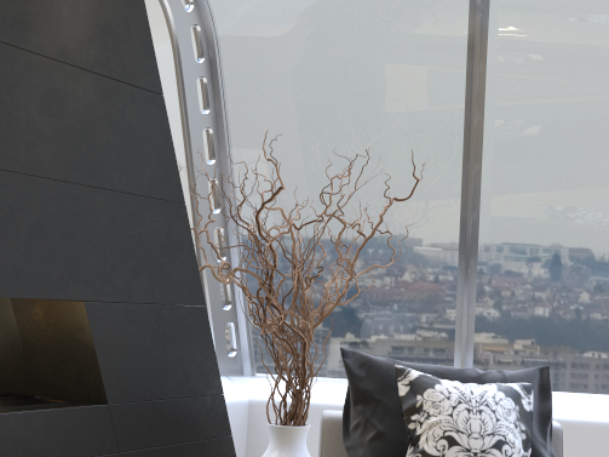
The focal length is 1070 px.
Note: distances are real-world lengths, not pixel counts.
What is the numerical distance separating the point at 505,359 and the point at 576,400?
0.52 metres

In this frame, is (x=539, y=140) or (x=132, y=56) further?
(x=539, y=140)

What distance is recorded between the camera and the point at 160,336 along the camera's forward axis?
460 centimetres

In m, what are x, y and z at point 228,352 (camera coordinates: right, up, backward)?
(-0.46, -0.76, -6.69)

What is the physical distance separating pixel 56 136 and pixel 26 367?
3.32ft

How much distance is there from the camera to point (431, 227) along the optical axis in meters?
6.39

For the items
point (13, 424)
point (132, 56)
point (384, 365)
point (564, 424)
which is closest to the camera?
point (13, 424)

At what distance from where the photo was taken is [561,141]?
6.12 m

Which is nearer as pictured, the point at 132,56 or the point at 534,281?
the point at 132,56

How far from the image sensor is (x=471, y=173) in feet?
19.6

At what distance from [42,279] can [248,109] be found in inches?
105

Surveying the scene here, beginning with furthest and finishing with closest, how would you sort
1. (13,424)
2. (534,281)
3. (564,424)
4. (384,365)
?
(534,281), (564,424), (384,365), (13,424)

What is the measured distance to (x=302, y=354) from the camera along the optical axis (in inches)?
220

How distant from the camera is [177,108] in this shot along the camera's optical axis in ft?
20.4

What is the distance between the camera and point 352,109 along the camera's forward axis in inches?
249

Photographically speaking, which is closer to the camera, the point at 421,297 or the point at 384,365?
the point at 384,365

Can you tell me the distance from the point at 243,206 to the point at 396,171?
3.15 ft

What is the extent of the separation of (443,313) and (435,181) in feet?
2.68

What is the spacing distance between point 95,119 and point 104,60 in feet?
0.79

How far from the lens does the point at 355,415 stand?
4.87m

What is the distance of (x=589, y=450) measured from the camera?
5877mm

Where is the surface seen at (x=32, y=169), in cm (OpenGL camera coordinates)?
(-96, 21, -395)

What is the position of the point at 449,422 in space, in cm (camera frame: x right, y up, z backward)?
(61, -81, -448)
